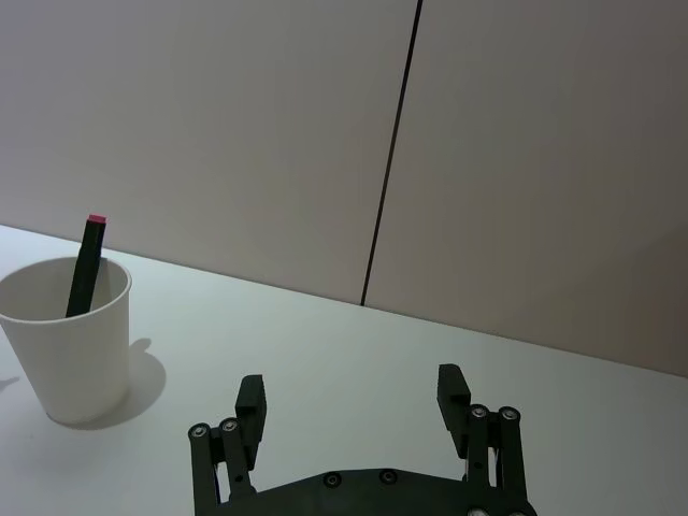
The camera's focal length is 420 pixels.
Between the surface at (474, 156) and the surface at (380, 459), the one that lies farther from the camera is the surface at (474, 156).
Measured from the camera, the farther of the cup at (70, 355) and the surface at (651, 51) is the surface at (651, 51).
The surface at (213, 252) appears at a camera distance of 54.2cm.
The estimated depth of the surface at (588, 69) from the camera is 36.4cm.
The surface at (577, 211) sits 42.4cm from the camera.
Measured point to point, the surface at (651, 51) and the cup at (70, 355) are 51.3cm apart.
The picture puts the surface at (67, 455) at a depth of 32.1cm.
